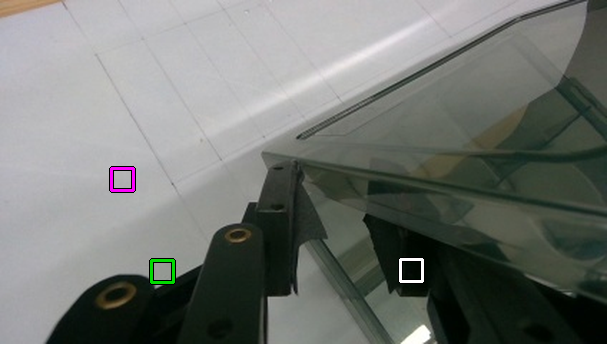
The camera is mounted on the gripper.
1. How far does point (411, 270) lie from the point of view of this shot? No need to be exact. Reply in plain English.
I'd say 8 centimeters.
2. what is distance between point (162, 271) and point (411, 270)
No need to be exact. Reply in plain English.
15 centimeters
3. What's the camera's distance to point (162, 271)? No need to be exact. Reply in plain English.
The camera is 18 centimeters from point (162, 271).
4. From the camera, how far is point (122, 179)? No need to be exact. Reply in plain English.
Close to 19 centimeters.
